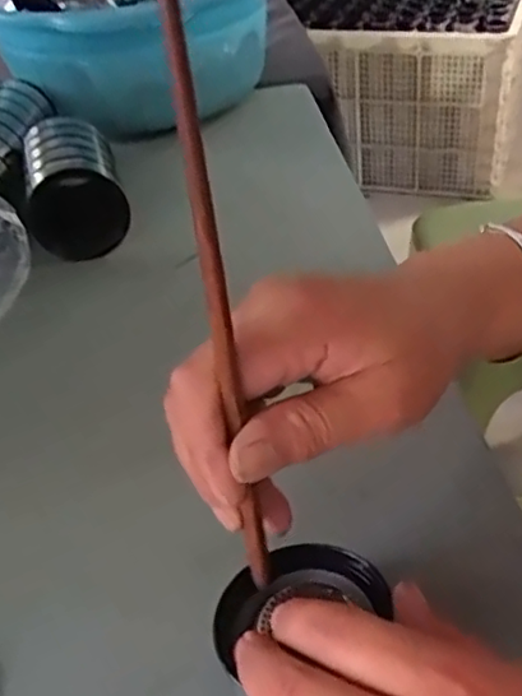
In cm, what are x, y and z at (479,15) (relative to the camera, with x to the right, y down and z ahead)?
(53.7, -80.7, 188.3)

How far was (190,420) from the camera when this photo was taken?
9.82 inches

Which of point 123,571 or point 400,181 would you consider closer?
point 123,571

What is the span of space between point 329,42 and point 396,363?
176.6 cm

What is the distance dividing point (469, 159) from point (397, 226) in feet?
0.933

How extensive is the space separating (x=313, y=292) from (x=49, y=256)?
34.3cm

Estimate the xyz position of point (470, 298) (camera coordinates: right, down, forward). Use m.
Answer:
(0.085, -0.020, 0.300)

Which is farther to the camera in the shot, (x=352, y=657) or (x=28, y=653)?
(x=28, y=653)

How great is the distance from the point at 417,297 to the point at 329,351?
0.052m

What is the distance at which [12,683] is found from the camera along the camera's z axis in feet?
1.003

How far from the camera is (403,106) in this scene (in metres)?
1.925

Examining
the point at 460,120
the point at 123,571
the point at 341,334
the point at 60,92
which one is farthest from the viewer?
the point at 460,120

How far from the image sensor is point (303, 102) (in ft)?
2.571

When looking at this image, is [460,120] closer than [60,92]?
No

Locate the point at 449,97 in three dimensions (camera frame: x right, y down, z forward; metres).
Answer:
(0.466, -0.610, 1.876)

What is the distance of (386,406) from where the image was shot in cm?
26.2

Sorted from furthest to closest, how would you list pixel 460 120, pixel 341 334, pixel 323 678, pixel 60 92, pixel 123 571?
1. pixel 460 120
2. pixel 60 92
3. pixel 123 571
4. pixel 341 334
5. pixel 323 678

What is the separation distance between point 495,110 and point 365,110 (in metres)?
0.324

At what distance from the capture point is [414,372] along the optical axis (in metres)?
0.268

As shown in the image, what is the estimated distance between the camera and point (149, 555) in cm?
34.4

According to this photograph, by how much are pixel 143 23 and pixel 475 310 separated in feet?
1.372

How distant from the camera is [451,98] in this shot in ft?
6.160

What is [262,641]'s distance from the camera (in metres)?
0.256
